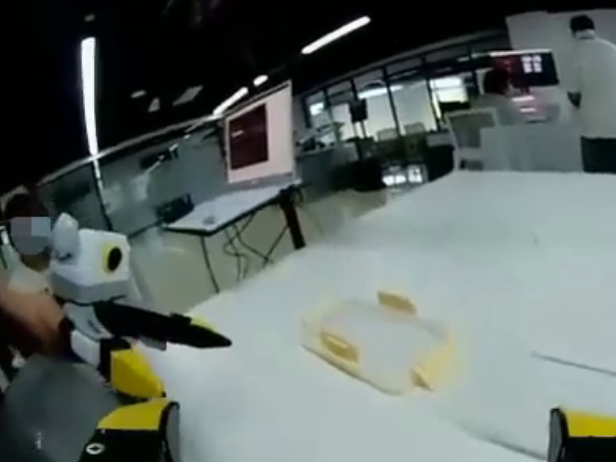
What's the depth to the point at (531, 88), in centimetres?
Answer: 246.6 cm.
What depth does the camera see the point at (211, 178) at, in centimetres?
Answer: 576.2 cm.
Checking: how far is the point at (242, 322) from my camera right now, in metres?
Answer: 0.517 m.
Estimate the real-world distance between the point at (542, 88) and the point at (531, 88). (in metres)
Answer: 0.113 m.
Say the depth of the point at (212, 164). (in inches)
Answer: 228.1 in.
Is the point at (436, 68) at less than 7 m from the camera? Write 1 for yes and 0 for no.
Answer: 1
